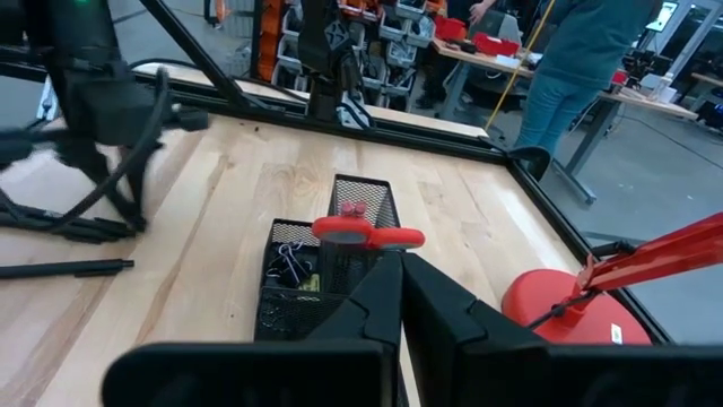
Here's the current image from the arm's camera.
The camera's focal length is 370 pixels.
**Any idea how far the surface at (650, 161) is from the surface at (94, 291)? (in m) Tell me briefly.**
4.812 meters or so.

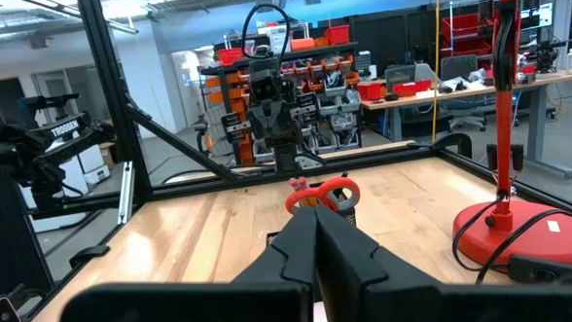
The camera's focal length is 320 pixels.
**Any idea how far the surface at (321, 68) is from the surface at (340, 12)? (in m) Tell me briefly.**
2.729 meters or so.

